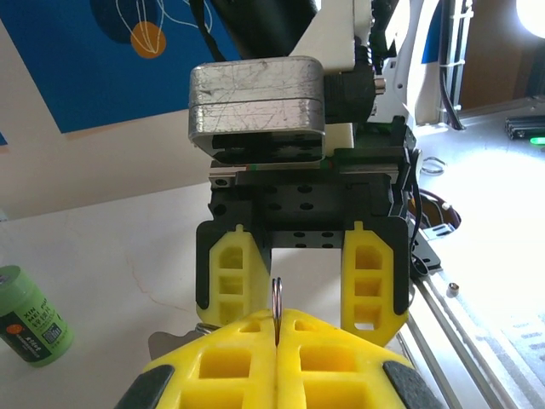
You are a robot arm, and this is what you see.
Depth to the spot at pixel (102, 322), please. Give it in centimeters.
40.1
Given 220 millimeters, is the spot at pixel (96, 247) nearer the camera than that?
nope
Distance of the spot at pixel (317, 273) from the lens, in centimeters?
41.0
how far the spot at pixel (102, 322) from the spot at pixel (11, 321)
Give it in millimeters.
95
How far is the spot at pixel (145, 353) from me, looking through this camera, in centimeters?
35.5
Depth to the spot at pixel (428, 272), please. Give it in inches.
15.0
